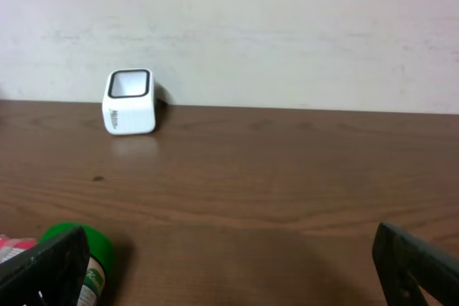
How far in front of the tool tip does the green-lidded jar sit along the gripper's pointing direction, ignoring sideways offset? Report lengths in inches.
Roughly 4.5 in
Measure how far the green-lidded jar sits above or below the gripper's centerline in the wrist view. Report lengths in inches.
4.6 in down
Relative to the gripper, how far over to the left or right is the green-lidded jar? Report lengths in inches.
4.3 in to the left
